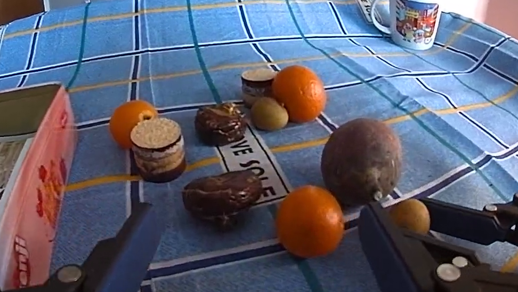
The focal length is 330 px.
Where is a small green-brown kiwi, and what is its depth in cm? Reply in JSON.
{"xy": [269, 115], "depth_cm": 24.6}
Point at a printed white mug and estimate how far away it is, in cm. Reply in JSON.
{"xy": [414, 8], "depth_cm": 42.9}
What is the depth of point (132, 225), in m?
0.096
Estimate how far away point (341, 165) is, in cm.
16.9
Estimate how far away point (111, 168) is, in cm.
20.8
